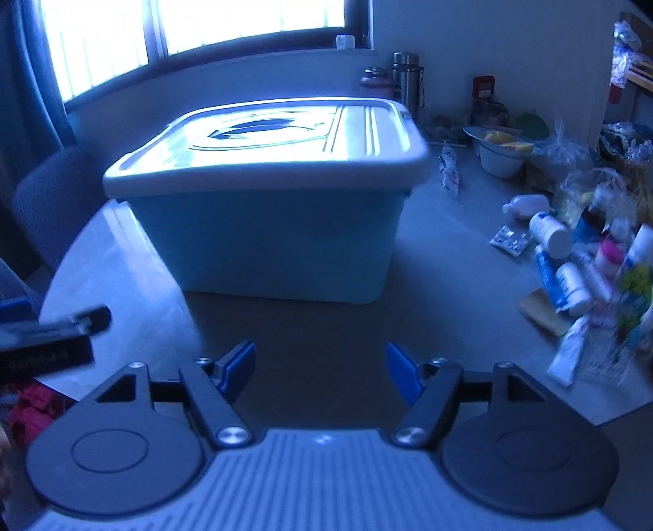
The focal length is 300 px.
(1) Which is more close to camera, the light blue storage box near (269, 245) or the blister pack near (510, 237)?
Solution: The light blue storage box sits closer.
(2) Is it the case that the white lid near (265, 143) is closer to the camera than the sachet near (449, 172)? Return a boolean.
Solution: true
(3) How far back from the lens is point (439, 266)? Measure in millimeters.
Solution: Point (439, 266) sits about 391 mm away.
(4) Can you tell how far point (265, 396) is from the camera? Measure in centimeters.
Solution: Point (265, 396) sits about 27.4 cm away.
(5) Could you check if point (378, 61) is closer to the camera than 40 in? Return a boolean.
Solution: true
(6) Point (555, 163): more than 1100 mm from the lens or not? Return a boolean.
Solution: false
